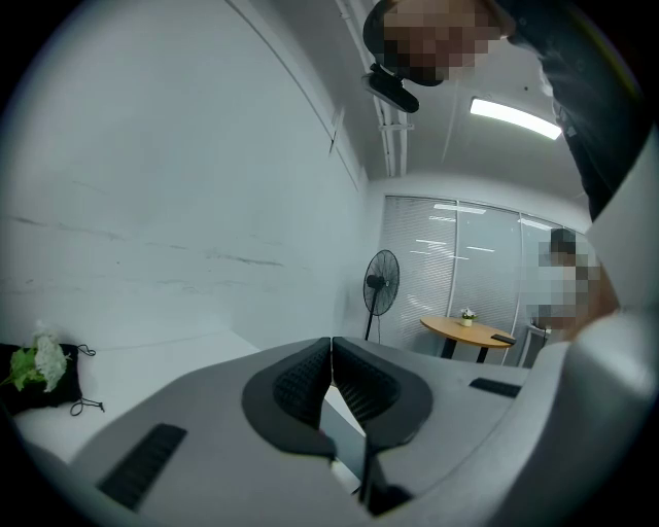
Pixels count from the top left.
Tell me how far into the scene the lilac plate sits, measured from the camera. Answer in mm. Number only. not found
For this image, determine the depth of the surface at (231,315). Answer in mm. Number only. 566
